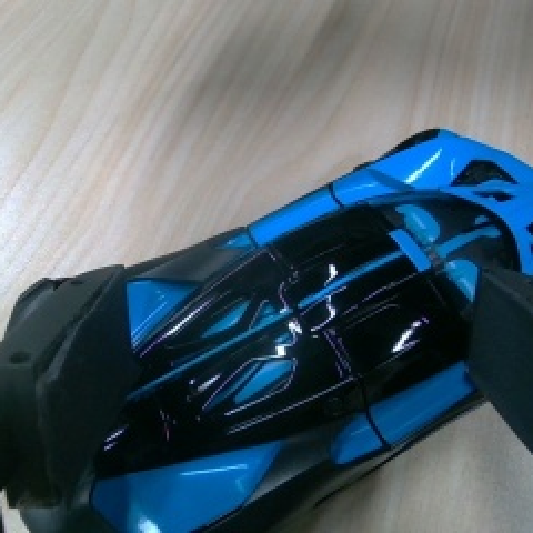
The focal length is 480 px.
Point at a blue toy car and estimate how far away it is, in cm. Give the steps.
Position in the image: (300, 316)
Opposite edges: (276, 212), (389, 456)
Size in the image = √((389 − 276)² + (456 − 212)²) = 269 px
True size ≈ 5.5 cm
Distance from the camera = focal length × true size / size in the image = 480 × 5.5 / 269 = 9.8 cm
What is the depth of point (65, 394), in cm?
6.6
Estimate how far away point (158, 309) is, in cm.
9.6
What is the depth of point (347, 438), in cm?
8.6
